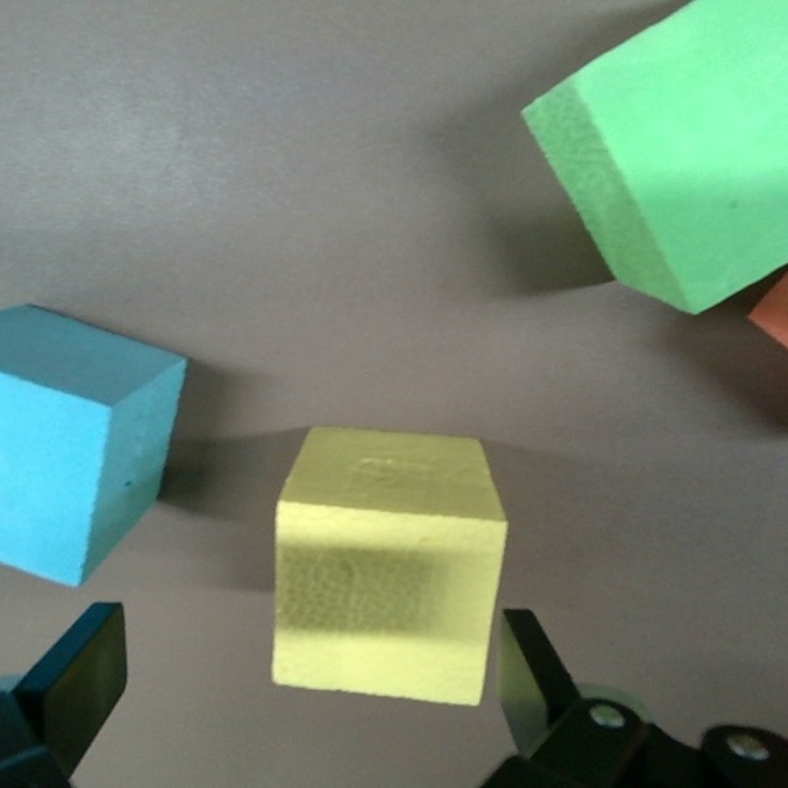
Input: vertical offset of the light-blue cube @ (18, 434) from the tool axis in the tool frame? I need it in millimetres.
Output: up by 52
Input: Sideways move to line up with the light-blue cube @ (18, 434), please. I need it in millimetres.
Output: left by 80
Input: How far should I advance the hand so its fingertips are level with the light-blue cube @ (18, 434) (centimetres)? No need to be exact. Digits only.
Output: 1
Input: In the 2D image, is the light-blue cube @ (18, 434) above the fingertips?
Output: yes
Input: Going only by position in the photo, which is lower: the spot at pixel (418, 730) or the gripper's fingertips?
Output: the spot at pixel (418, 730)
